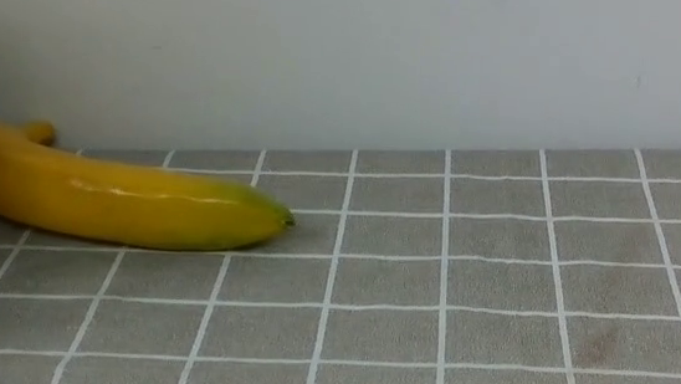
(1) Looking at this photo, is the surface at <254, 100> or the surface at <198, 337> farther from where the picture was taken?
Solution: surface at <254, 100>
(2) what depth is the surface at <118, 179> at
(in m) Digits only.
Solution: 0.502
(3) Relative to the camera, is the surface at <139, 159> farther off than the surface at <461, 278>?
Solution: yes
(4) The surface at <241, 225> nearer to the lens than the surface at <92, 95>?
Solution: yes
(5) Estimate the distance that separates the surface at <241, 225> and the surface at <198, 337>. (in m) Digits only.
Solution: 0.066
